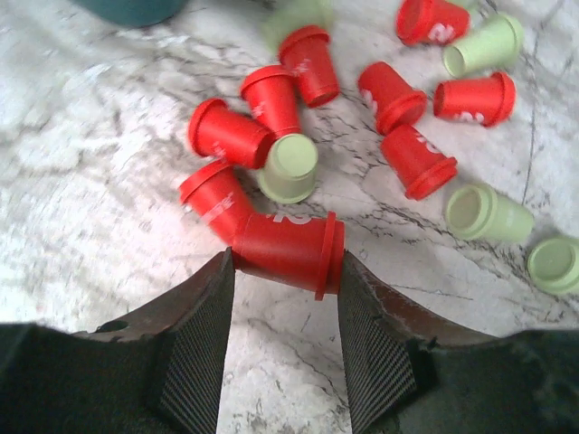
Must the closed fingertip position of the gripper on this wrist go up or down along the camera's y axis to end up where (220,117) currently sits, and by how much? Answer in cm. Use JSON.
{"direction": "up", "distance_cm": 7.5}

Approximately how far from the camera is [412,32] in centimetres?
24.7

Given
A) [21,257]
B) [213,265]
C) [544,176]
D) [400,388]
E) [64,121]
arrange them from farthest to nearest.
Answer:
[544,176] → [64,121] → [21,257] → [213,265] → [400,388]

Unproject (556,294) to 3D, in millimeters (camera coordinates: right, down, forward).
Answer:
(175, 50, 231)

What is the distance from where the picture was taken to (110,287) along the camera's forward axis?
0.202 meters

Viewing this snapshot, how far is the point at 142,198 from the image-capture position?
0.708 feet

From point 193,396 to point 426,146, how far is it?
0.619 feet

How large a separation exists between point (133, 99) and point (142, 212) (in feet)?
0.254

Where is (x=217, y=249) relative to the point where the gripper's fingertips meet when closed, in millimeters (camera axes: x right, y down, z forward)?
(-39, 0, 65)

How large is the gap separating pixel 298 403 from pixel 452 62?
0.827 feet

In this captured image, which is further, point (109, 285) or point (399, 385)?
point (109, 285)

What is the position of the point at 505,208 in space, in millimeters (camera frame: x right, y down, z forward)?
(127, -6, 209)

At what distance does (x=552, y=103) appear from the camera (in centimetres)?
26.9

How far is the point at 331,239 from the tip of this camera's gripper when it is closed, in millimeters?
28

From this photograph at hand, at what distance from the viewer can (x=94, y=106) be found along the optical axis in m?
0.227

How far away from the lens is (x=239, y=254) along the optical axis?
13.9 centimetres

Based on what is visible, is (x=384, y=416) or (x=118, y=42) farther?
(x=118, y=42)

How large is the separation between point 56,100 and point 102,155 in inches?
1.93

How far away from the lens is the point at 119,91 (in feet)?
0.758

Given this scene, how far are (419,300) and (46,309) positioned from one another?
0.217 meters

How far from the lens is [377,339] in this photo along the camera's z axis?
80 mm

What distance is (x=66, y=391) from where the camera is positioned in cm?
4.2

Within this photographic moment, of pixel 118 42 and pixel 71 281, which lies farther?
pixel 118 42

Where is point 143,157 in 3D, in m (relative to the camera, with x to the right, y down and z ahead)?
(-0.093, -0.039, 0.222)

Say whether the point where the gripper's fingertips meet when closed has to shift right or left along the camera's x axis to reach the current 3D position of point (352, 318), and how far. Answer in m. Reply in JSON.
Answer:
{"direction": "right", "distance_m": 0.025}

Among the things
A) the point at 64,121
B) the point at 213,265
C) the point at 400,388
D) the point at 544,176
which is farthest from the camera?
the point at 544,176
